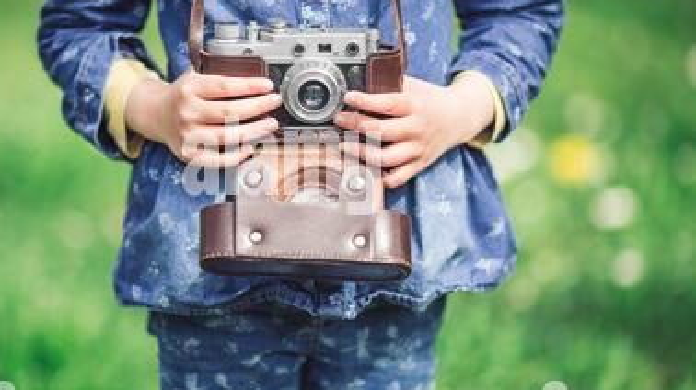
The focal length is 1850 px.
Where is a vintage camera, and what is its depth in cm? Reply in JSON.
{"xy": [304, 65], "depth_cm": 126.7}
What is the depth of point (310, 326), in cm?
141.5
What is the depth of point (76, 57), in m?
1.410
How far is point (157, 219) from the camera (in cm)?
137.3
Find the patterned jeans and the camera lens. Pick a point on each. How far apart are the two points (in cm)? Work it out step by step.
Patterned jeans: at (297, 376), depth ≈ 148.0 cm
Camera lens: at (313, 91), depth ≈ 127.2 cm
Difference in the image plane ≈ 21.8 cm
Depth difference = 148.0 - 127.2 = 20.8 cm
Straight-line distance = sqrt(difference in the image plane^2 + depth difference^2) = sqrt(21.8^2 + 20.8^2) = 30.1 cm
